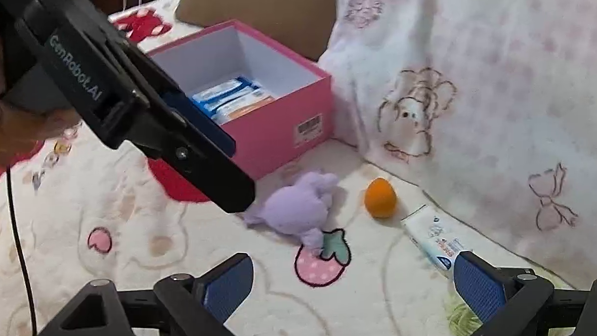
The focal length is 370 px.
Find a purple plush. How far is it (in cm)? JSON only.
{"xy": [300, 208], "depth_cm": 40.4}
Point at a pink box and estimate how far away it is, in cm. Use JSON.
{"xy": [276, 109], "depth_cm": 42.8}
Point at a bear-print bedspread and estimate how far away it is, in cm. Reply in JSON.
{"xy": [122, 223], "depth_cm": 39.1}
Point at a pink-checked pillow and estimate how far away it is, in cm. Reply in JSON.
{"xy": [528, 99], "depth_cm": 37.7}
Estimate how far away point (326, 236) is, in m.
0.414
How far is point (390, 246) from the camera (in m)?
0.407
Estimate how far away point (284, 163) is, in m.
0.496
